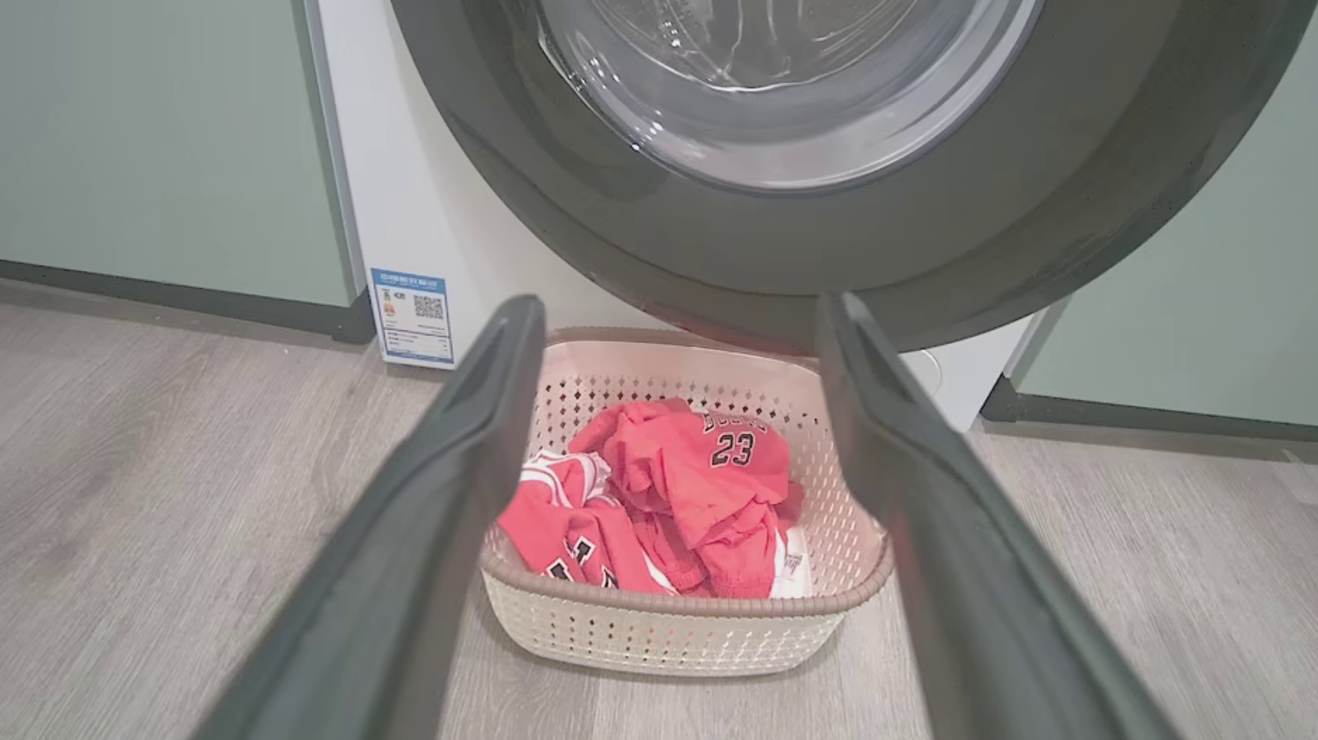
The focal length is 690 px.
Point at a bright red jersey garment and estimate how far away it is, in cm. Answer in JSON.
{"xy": [697, 465], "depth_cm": 54.7}
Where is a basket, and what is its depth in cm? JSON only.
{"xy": [704, 638], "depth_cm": 45.3}
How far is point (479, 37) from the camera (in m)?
0.46
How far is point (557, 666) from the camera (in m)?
0.52
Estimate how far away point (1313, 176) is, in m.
0.55
